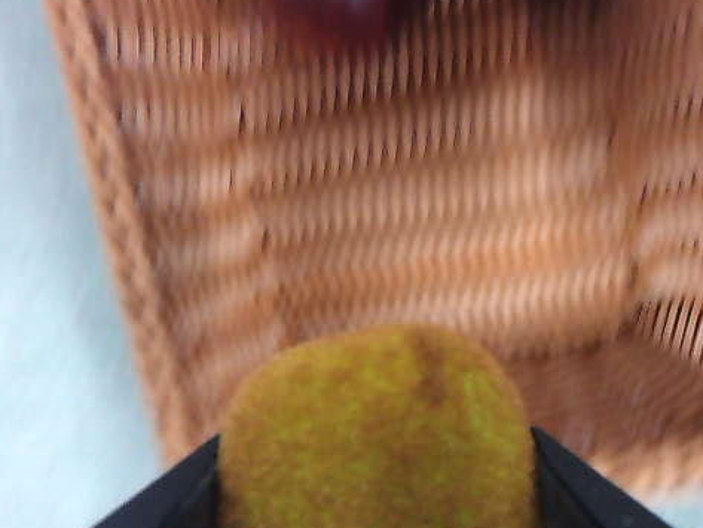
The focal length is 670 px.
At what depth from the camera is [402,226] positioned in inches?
9.90

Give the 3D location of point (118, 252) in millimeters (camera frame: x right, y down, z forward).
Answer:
(-73, -4, 215)

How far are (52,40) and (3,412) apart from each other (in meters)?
0.156

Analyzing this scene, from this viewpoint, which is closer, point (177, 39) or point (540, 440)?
point (540, 440)

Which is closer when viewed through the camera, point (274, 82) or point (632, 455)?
point (632, 455)

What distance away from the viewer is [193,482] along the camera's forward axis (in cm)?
10.2

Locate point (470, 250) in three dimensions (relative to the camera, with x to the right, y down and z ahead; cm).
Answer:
(4.4, -0.5, 24.8)

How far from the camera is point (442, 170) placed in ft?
0.812

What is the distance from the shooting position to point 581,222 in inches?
9.44

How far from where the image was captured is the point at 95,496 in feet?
0.952

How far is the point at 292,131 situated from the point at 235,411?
0.159 meters

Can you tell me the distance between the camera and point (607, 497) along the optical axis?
0.303ft

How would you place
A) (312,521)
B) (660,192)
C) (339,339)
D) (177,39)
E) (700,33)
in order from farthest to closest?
(177,39)
(660,192)
(700,33)
(339,339)
(312,521)

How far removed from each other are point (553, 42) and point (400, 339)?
0.166 m

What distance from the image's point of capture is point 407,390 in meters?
0.103

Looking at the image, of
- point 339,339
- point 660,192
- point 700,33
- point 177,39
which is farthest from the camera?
point 177,39

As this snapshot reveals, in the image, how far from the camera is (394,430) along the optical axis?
9.9 cm

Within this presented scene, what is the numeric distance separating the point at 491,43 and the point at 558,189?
0.057 meters

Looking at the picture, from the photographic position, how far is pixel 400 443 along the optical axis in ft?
0.323

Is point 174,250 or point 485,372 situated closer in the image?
point 485,372

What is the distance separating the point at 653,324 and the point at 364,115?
12.6 cm

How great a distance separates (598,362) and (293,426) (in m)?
0.164

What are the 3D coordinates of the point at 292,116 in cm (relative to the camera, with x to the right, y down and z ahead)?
(-2.2, -5.4, 25.3)
